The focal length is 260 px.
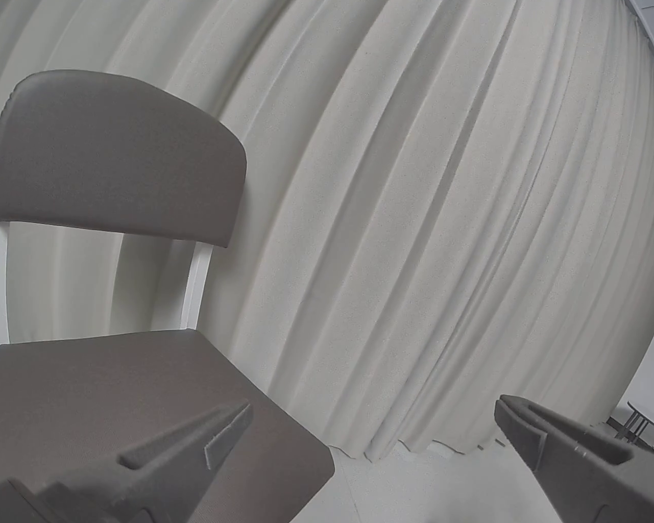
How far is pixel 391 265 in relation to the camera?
0.631m

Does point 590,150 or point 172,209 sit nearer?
point 172,209

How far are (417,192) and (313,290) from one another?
0.346m

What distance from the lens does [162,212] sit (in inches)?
14.62

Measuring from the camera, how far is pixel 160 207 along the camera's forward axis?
367 mm

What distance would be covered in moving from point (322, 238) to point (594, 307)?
1344 mm

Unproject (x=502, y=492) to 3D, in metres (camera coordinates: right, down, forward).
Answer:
(0.704, 0.982, 0.720)

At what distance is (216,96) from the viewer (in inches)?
19.83

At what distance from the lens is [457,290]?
0.676m

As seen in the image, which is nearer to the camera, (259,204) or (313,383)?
(259,204)

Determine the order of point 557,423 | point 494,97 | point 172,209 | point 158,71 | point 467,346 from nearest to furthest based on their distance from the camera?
point 557,423, point 172,209, point 158,71, point 494,97, point 467,346

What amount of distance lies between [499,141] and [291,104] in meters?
0.568

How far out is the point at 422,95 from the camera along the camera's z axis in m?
0.610

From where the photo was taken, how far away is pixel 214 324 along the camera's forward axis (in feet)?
2.043

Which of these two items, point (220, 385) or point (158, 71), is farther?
point (158, 71)

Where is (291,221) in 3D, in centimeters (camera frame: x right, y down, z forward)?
(-8.5, -9.4, 62.8)

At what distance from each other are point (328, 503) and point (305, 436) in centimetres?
51.7

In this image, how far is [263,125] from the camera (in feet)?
1.689

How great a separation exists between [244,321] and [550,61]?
128.1 cm

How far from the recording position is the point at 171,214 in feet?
1.259

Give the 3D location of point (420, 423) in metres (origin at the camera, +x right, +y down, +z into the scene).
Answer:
(0.348, 0.626, 0.872)

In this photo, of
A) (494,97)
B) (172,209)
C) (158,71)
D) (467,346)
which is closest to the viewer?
(172,209)

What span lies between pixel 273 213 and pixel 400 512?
97.7cm
